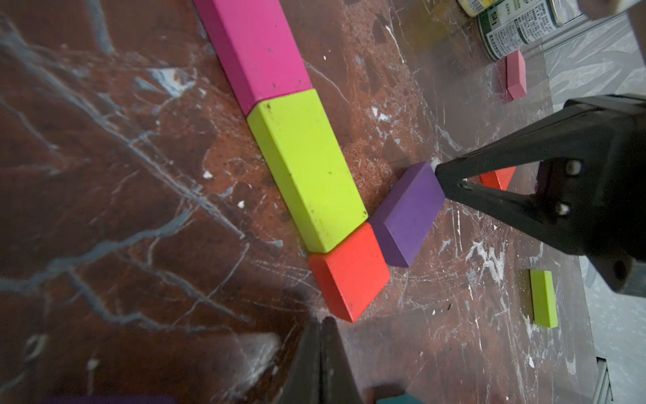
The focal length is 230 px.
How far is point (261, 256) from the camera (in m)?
0.090
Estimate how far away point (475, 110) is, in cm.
24.3
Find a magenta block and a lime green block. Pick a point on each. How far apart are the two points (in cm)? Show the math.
Magenta block: at (247, 28), depth ≈ 8.2 cm
Lime green block: at (288, 121), depth ≈ 8.8 cm
Offset in the image plane ≈ 3.3 cm
Depth offset = 8.8 − 8.2 = 0.6 cm
Distance = √(offset in the image plane² + depth offset²) = √(3.3² + 0.6²) = 3.4 cm
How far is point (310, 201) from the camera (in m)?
0.089
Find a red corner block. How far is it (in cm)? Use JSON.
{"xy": [351, 272], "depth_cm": 9.7}
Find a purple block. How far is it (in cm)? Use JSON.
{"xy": [402, 219], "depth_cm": 12.1}
